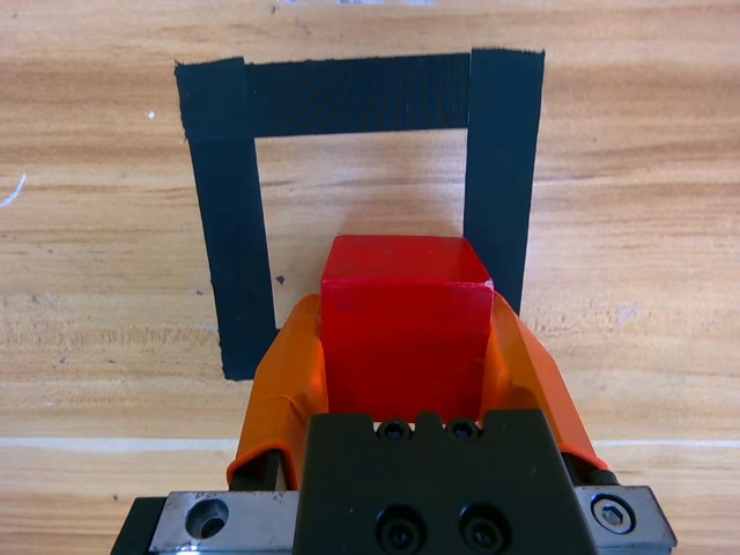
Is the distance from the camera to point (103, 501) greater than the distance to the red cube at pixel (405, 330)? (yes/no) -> yes
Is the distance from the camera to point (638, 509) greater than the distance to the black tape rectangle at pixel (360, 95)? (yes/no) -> no
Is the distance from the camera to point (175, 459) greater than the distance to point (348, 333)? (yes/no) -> yes
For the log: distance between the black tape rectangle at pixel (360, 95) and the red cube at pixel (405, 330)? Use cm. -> 6.8 cm
